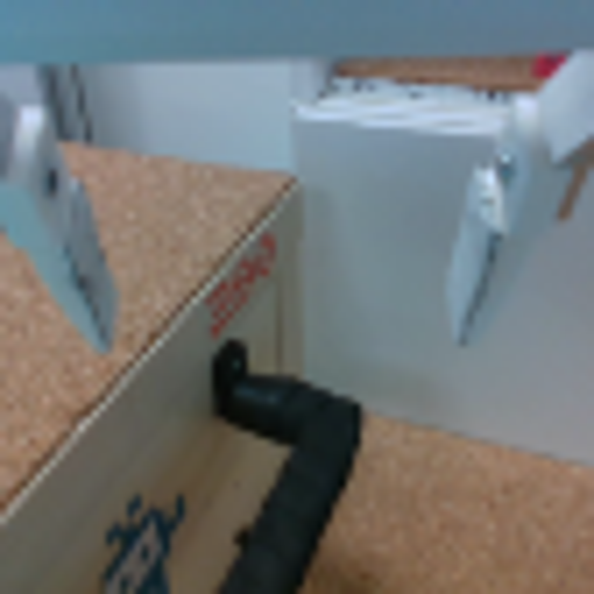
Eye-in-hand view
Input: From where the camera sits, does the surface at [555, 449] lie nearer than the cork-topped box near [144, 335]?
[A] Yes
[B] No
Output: [B] No
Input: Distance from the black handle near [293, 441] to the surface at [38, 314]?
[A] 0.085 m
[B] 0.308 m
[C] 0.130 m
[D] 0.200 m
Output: [C] 0.130 m
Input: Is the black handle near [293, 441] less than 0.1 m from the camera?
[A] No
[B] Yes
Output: [A] No
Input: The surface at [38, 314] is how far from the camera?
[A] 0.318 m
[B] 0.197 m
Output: [A] 0.318 m
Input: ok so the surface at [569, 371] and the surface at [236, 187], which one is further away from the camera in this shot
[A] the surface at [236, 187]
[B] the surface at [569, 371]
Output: [B] the surface at [569, 371]
